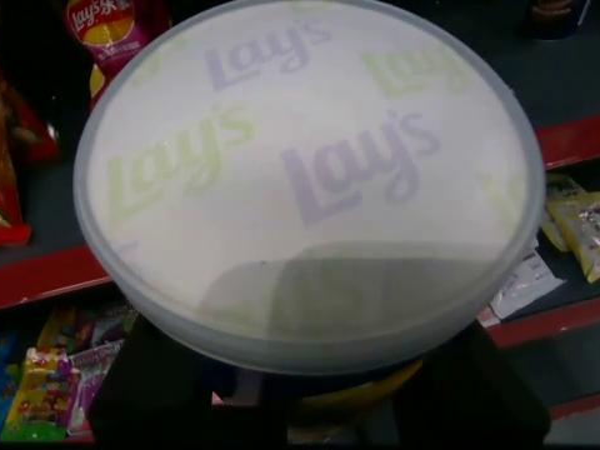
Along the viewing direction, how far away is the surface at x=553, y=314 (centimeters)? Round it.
71 cm
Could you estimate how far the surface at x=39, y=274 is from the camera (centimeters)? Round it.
33 cm
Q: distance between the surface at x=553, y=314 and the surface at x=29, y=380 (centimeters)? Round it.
93 cm
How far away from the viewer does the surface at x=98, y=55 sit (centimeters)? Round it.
42 cm
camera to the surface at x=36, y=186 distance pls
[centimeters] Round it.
41 cm
